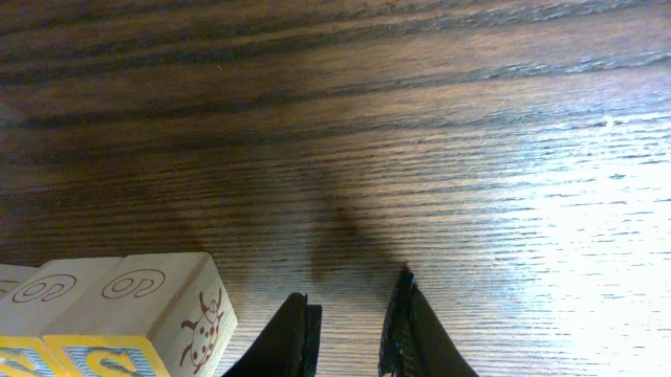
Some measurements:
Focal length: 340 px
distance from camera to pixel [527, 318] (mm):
94
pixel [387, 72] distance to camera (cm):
7.1
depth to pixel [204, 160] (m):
0.087
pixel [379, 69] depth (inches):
2.8
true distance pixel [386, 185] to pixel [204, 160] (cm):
4.6
